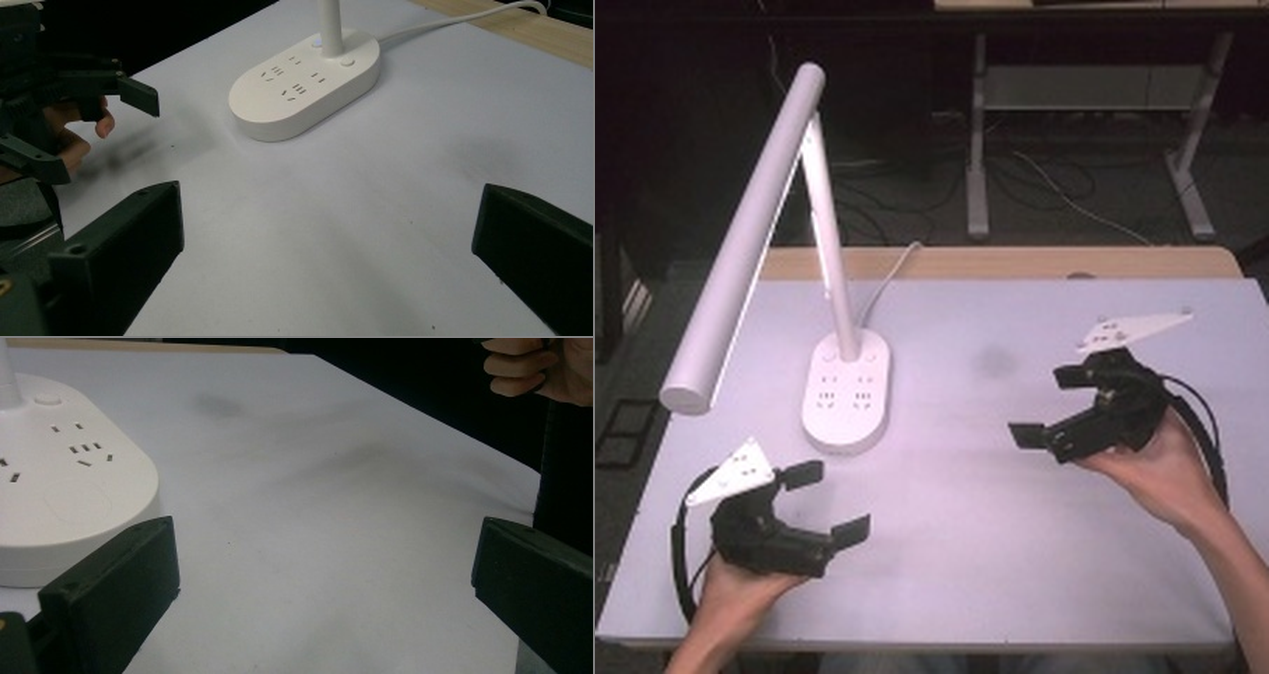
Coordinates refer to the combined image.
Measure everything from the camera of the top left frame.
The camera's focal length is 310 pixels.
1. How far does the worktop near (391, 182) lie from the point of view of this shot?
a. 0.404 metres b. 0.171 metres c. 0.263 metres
c.
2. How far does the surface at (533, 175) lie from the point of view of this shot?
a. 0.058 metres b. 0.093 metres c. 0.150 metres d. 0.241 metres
d.
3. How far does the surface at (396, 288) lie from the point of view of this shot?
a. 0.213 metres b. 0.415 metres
a.
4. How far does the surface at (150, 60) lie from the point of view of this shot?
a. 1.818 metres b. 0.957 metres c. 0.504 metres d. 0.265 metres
c.
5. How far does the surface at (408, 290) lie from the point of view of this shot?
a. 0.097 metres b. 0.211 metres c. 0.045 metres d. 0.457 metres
b.
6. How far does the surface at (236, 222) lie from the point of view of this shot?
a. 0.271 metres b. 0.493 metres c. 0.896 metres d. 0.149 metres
a.
